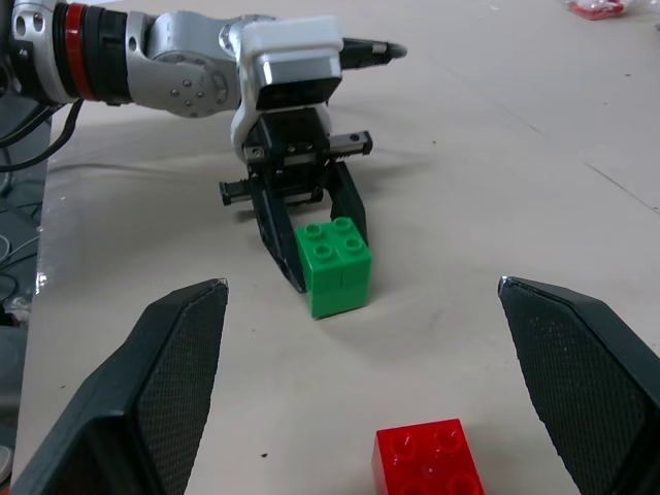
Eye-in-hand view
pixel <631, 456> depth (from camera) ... 0.060m.
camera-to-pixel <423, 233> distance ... 0.254m.
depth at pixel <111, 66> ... 0.240m.
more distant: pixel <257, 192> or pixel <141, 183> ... Pixel <141, 183>.
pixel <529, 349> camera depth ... 0.090m.
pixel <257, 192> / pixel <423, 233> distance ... 0.105m.
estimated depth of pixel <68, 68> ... 0.237m.
